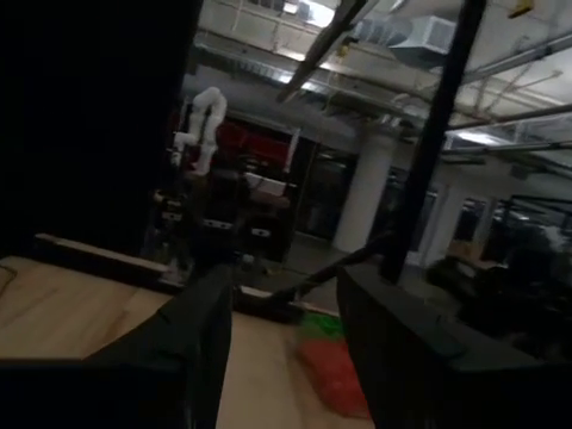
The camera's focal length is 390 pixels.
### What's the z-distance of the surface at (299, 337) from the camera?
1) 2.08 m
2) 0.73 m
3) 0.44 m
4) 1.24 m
2

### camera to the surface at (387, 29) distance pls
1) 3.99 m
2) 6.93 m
1

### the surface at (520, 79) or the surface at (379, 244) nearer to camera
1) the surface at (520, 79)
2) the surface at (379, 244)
2

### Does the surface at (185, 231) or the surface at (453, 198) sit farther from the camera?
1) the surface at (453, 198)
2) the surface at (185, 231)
1

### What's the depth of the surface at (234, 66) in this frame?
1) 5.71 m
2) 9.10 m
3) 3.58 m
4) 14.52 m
1

